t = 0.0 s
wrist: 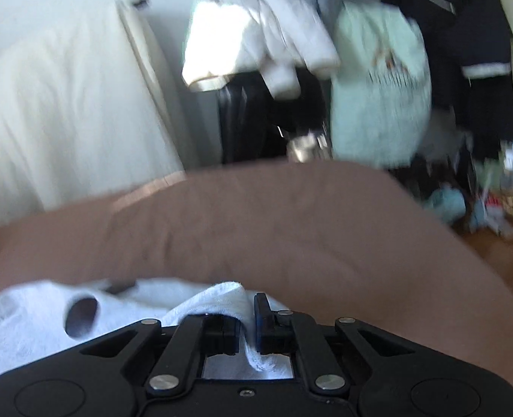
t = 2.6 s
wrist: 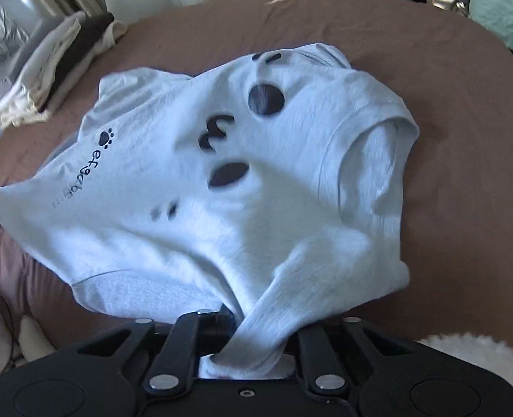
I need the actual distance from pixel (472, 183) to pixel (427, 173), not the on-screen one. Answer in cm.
6.2
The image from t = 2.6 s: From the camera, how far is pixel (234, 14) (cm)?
52.2
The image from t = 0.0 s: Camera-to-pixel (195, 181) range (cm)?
46.5
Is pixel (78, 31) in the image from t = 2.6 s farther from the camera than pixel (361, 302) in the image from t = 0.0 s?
yep
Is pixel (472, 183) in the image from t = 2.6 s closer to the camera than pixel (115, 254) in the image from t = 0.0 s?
yep
